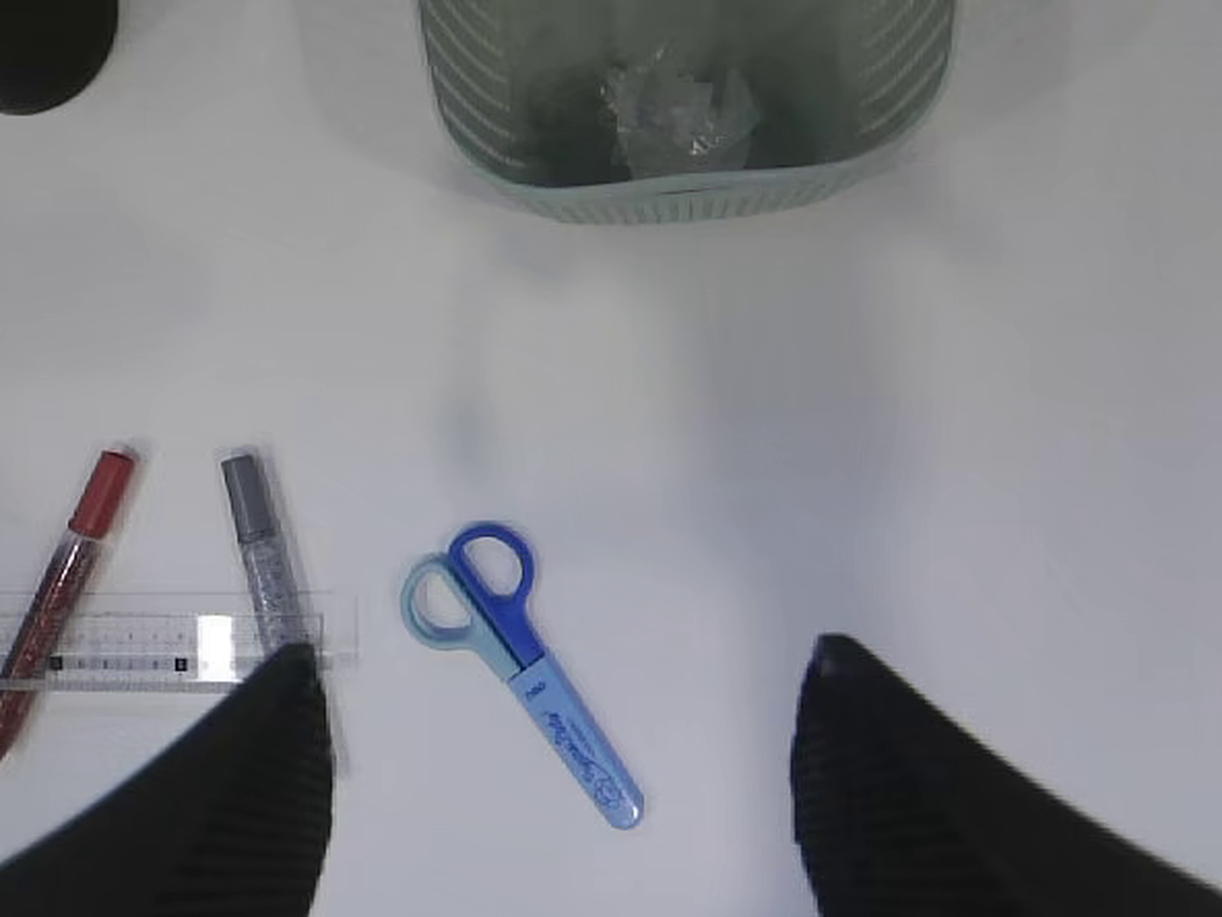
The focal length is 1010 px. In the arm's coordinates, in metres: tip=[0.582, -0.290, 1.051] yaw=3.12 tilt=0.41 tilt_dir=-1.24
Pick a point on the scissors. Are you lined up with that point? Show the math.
Scissors: at (500, 635)
Where the gripper would land: (645, 493)
Offset right in the image ≈ -0.054 m
Offset up in the image ≈ -0.052 m
Image right, in the arm's axes = (cos(yaw), sin(yaw)) = (cos(3.12), sin(3.12)) = (-1.000, 0.022)
Image up, in the arm's axes = (-sin(yaw), cos(yaw)) = (-0.022, -1.000)
Move = offset right · image right + offset up · image up = -0.054 · (-1.000, 0.022) + (-0.052) · (-0.022, -1.000) = (0.055, 0.051) m
New position = tip + move = (0.582, -0.290) + (0.055, 0.051) = (0.637, -0.239) m
Length of the move = √(0.055² + 0.051²) = 0.075 m
Lined up (within 0.02 m)? 0.075 ≥ 0.02, so no
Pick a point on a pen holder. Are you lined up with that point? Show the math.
Pen holder: at (843, 77)
Where the gripper would land: (645, 493)
Offset right in the image ≈ 0.070 m
Offset up in the image ≈ 0.150 m
Image right, in the arm's axes = (cos(yaw), sin(yaw)) = (cos(3.12), sin(3.12)) = (-1.000, 0.022)
Image up, in the arm's axes = (-sin(yaw), cos(yaw)) = (-0.022, -1.000)
Move = offset right · image right + offset up · image up = 0.070 · (-1.000, 0.022) + 0.150 · (-0.022, -1.000) = (-0.073, -0.148) m
New position = tip + move = (0.582, -0.290) + (-0.073, -0.148) = (0.509, -0.438) m
Length of the move = √((-0.073)² + (-0.148)²) = 0.165 m
Lined up (within 0.02 m)? 0.165 ≥ 0.02, so no
